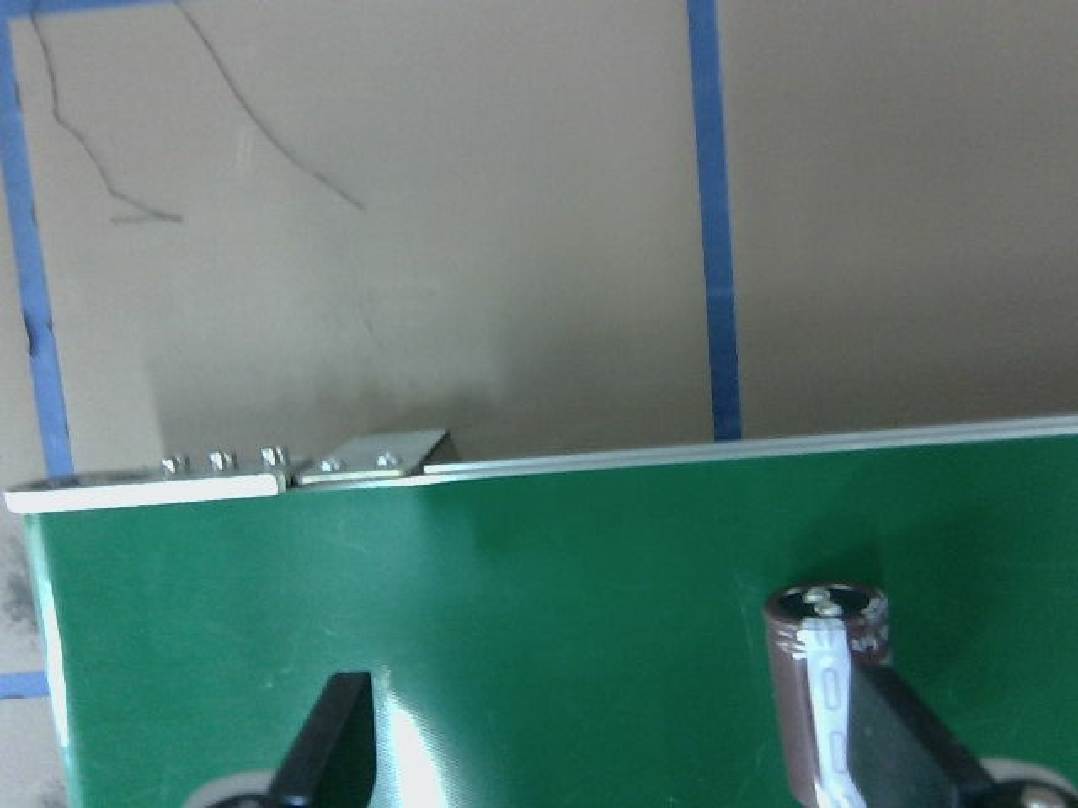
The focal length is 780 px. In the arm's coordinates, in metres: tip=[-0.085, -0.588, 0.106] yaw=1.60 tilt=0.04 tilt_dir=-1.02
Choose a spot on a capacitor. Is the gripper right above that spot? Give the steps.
Capacitor: at (826, 627)
Where the gripper would land: (597, 603)
Offset right in the image ≈ 0.053 m
Offset up in the image ≈ 0.001 m
Image right, in the arm's axes = (cos(yaw), sin(yaw)) = (cos(1.60), sin(1.60)) = (-0.029, 1.000)
Image up, in the arm's axes = (-sin(yaw), cos(yaw)) = (-1.000, -0.029)
Move = offset right × image right + offset up × image up = 0.053 × (-0.029, 1.000) + 0.001 × (-1.000, -0.029) = (-0.003, 0.053) m
Goal = tip + move = (-0.085, -0.588) + (-0.003, 0.053) = (-0.088, -0.535) m
Distance to move = √((-0.003)² + 0.053²) = 0.053 m
Lined up (within 0.02 m)? 0.053 ≥ 0.02, so no
